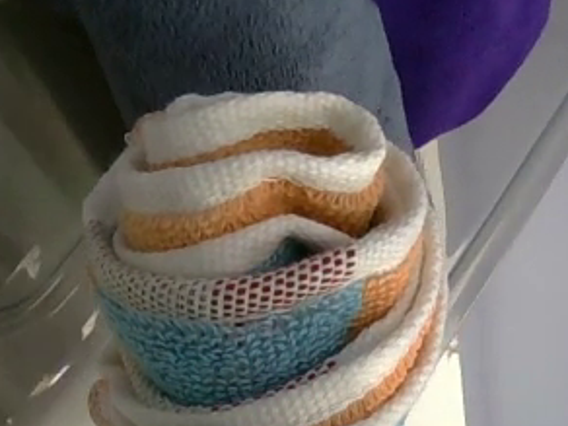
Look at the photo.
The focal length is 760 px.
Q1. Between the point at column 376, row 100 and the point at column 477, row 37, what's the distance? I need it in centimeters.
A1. 6.7 cm

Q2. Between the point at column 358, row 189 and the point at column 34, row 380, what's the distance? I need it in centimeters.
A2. 16.4 cm

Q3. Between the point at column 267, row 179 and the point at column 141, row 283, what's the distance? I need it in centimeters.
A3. 2.1 cm

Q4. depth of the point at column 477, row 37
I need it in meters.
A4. 0.235 m

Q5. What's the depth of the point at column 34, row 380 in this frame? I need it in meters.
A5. 0.230 m

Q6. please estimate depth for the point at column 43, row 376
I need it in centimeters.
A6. 23.2 cm

